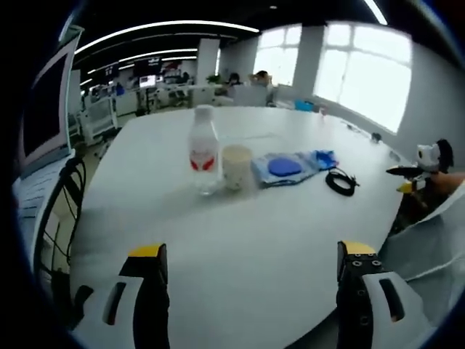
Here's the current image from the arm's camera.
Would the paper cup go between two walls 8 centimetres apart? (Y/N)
Y

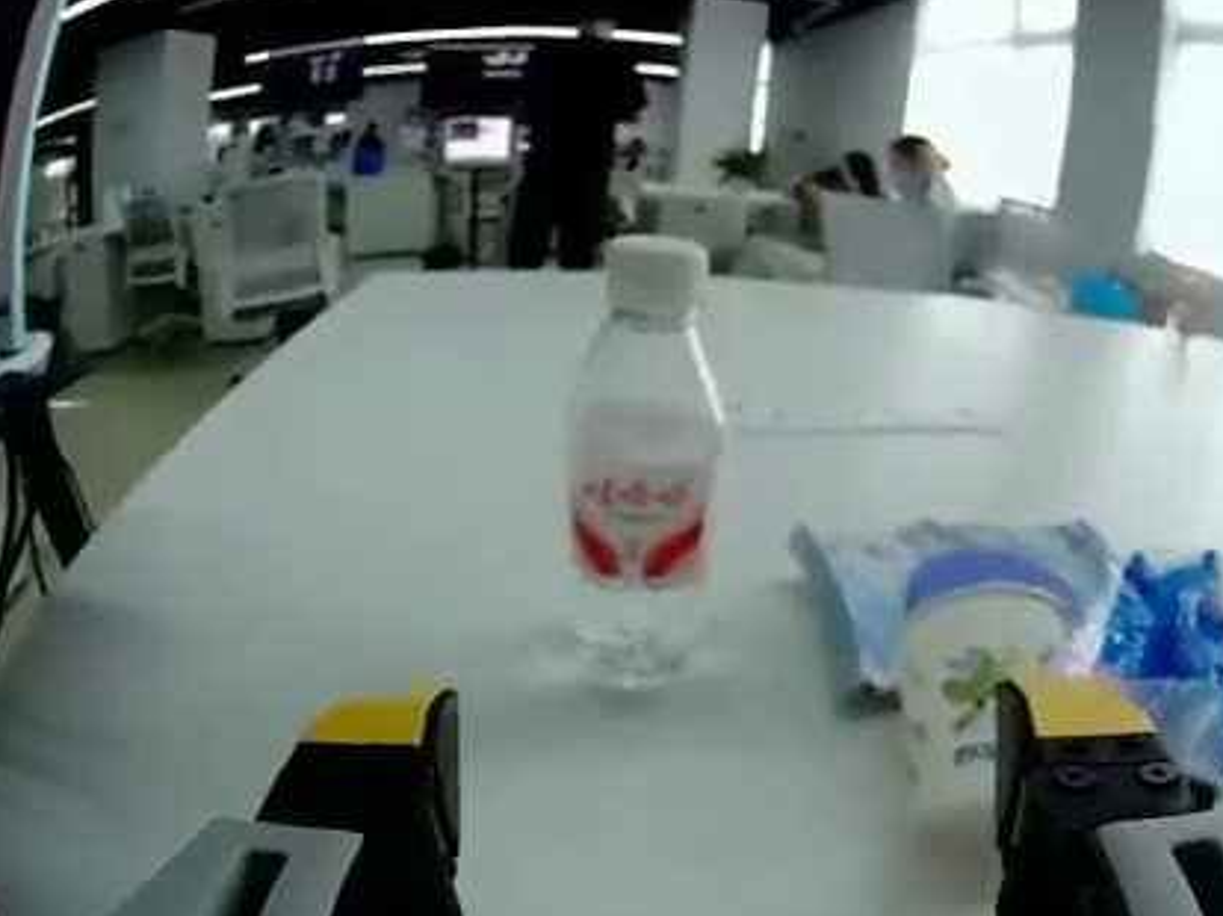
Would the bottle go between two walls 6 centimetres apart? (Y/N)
Y

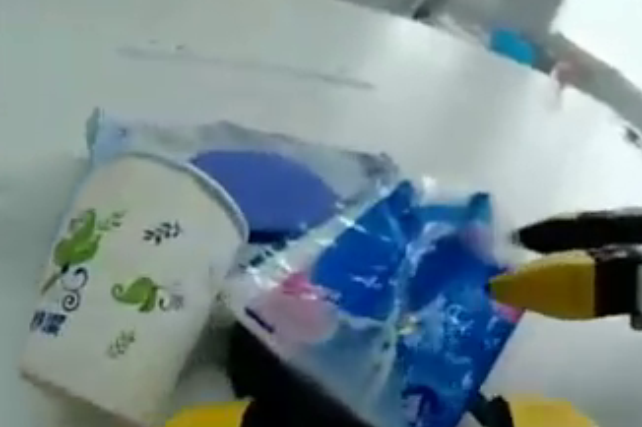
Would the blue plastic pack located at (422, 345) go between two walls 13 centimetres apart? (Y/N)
Y

